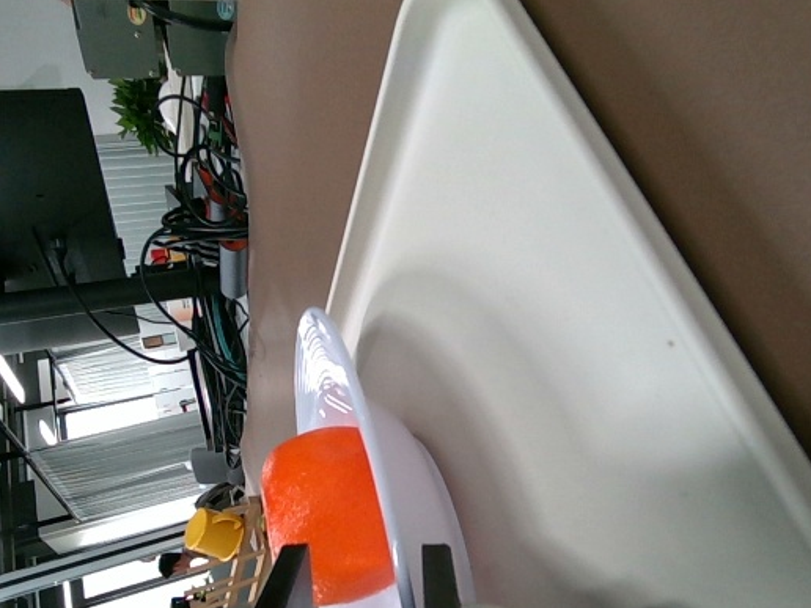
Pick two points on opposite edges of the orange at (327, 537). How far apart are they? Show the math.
Physical span ≈ 6.5 cm
Edge pixels: (304, 434), (343, 602)
Span in pixels = sqrt((343 - 304)^2 + (602 - 434)^2) = 172 px
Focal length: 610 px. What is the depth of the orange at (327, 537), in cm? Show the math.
Distance from the camera = focal length * physical span / span in pixels = 610 * 6.5 / 172 = 23.1 cm
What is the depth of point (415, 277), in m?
0.219
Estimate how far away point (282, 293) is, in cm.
48.5
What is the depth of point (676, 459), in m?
0.119
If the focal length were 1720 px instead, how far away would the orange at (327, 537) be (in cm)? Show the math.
Distance from the camera = focal length * physical span / span in pixels = 1720 * 6.5 / 172 = 65.0 cm
